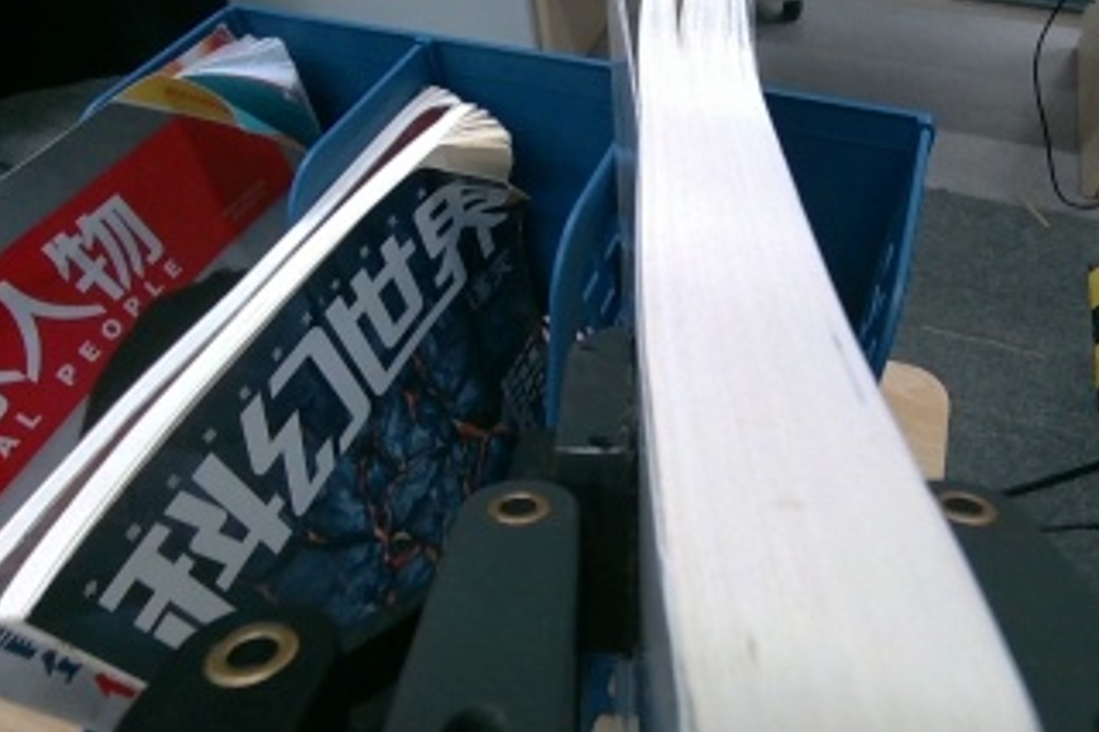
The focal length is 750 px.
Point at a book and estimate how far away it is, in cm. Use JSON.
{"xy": [276, 489], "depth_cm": 20.1}
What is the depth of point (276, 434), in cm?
19.8
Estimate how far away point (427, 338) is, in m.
0.25
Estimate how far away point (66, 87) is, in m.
1.80
